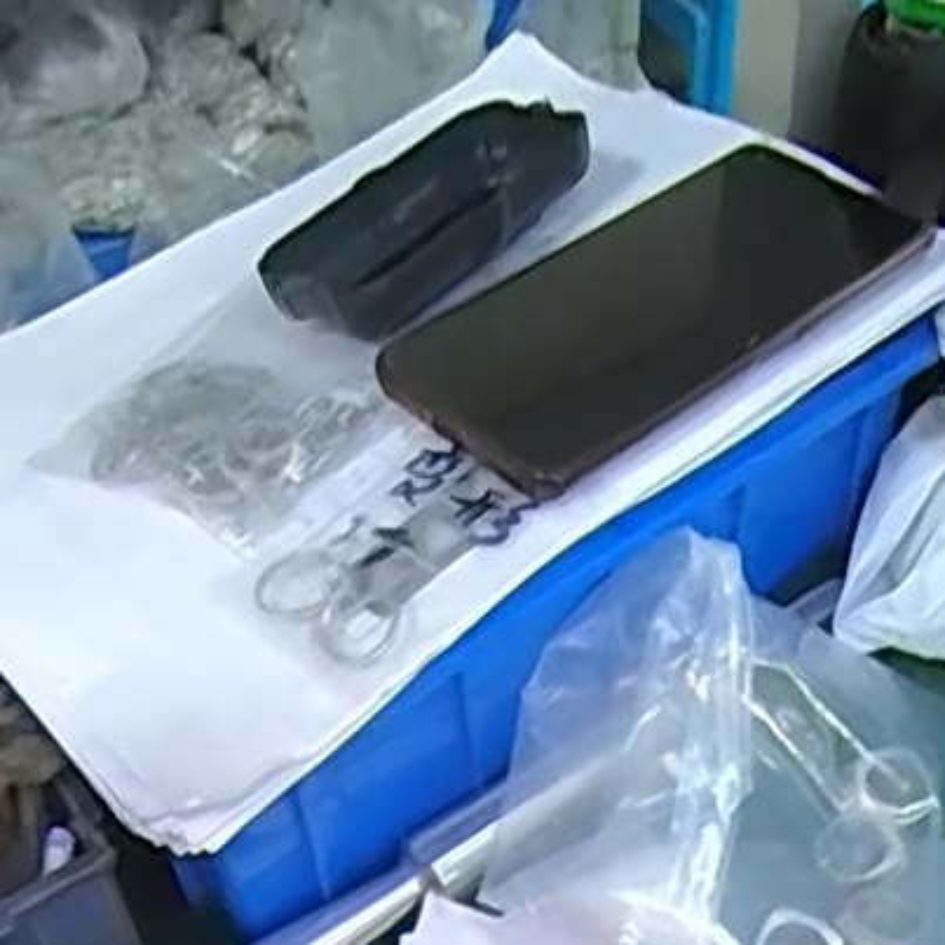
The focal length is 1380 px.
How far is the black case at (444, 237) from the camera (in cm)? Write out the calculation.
Edges: (293, 320), (578, 111)
Real size ~ 11.1 cm
Apparent size = sqrt((578 - 293)**2 + (320 - 111)**2) = 353 px
Depth = focal length * real size / apparent size = 1380 * 11.1 / 353 = 43.4 cm
